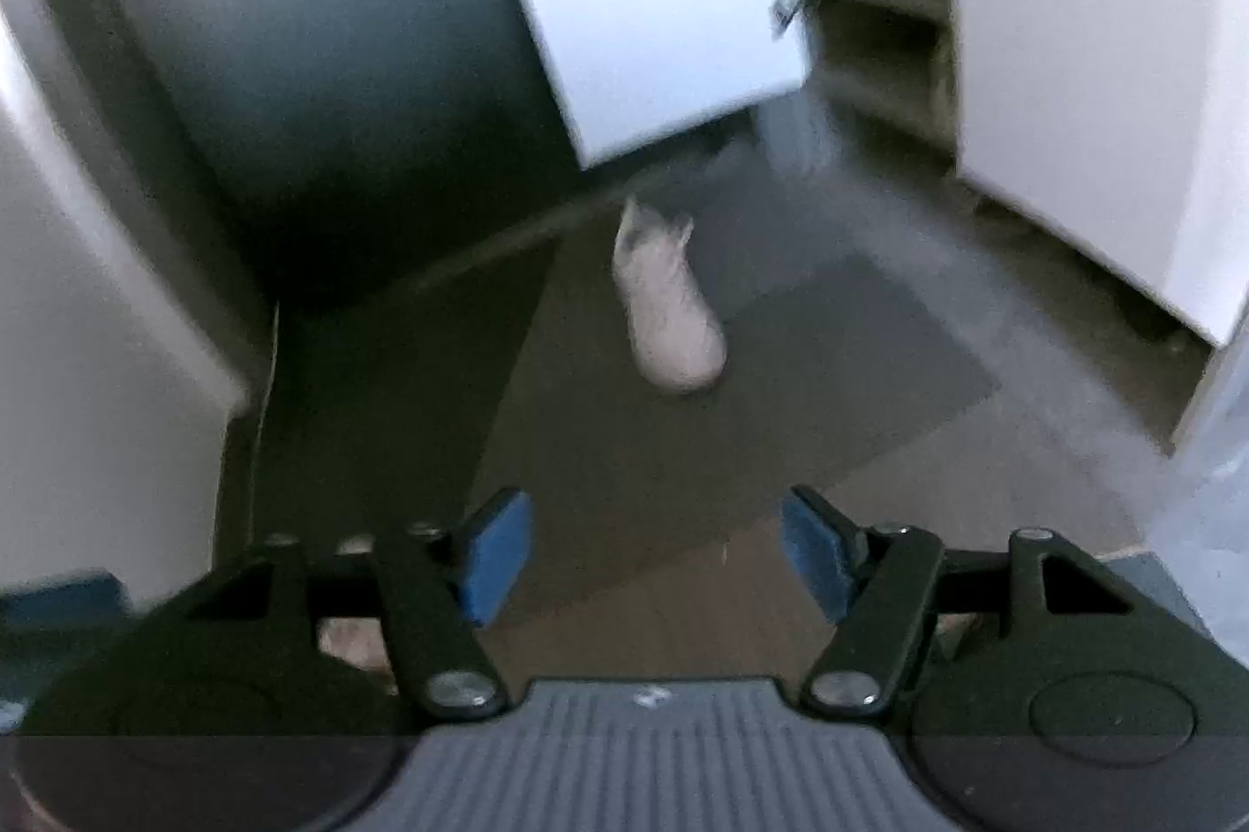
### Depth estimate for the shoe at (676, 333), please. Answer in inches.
32 in.

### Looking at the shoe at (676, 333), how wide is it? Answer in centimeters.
10 cm.

